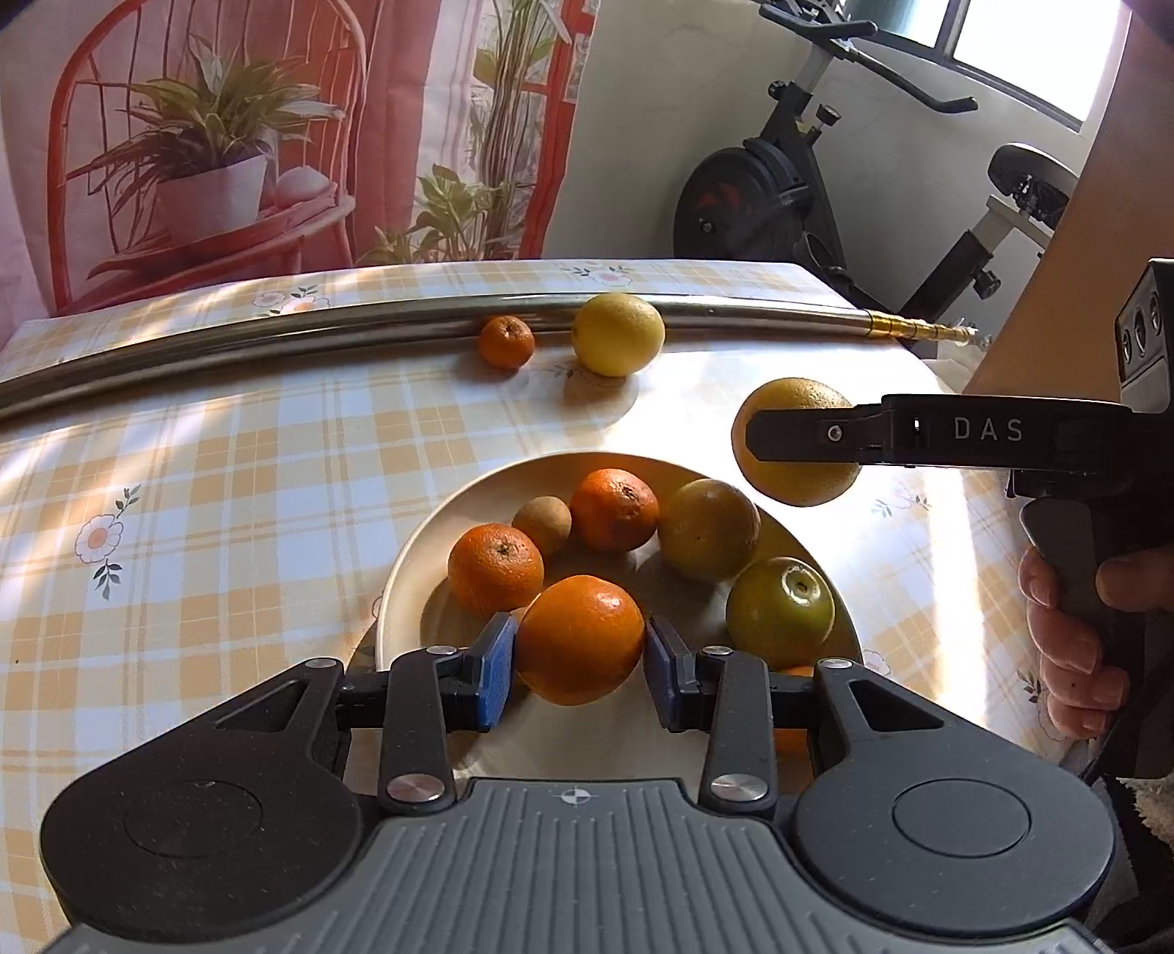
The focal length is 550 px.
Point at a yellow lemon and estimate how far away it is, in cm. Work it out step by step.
Location: (617, 332)
Opposite edges: (575, 350), (660, 315)
Span in the image = √((660 − 575)² + (350 − 315)²) = 92 px
Real span ≈ 5.8 cm
Depth = focal length × real span / span in the image = 550 × 5.8 / 92 = 34.7 cm
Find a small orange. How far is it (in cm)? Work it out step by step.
Location: (495, 564)
Opposite edges: (448, 577), (541, 558)
Span in the image = √((541 − 448)² + (577 − 558)²) = 95 px
Real span ≈ 3.6 cm
Depth = focal length × real span / span in the image = 550 × 3.6 / 95 = 20.8 cm
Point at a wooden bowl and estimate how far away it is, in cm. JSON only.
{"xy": [613, 737], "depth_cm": 19.0}
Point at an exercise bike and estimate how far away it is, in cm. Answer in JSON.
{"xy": [756, 200], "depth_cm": 109.6}
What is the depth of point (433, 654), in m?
0.101
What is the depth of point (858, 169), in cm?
107.3
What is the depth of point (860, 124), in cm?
101.6
